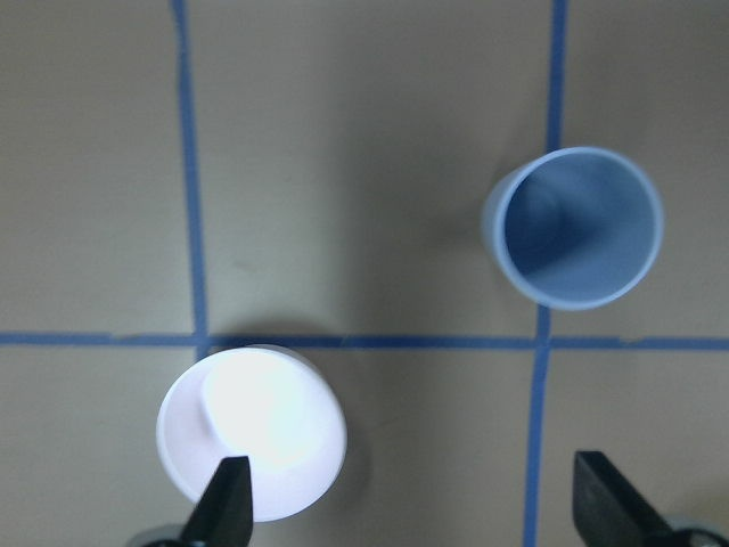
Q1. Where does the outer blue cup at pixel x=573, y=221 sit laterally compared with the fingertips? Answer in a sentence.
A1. Measured sideways from the fingers, the position of the outer blue cup at pixel x=573, y=221 is 120 millimetres right.

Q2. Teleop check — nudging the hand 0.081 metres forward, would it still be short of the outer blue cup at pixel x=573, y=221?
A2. yep

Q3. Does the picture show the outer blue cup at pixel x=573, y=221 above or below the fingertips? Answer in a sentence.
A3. In the picture, the outer blue cup at pixel x=573, y=221 is above the fingertips.

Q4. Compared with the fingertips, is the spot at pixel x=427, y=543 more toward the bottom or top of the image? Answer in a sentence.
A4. The spot at pixel x=427, y=543 is nearer the bottom of the image than the fingertips.

